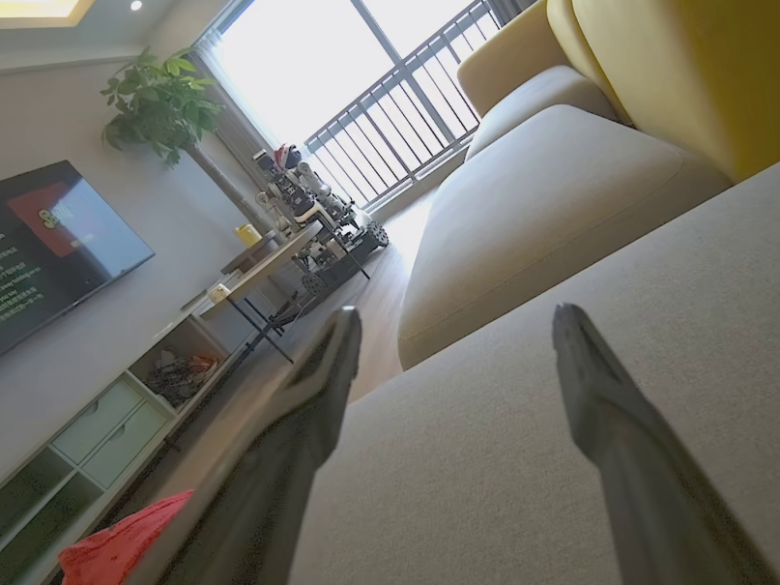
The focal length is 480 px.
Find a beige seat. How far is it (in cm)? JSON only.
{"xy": [575, 184], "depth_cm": 78.8}
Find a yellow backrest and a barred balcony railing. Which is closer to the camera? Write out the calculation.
Yellow backrest: pixel (777, 5), depth ≈ 48.8 cm
Barred balcony railing: pixel (407, 123), depth ≈ 357.4 cm
Depths: 48.8 < 357.4
Answer: yellow backrest
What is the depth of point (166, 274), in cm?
267.4
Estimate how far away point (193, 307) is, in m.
2.47
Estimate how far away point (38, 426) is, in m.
1.86
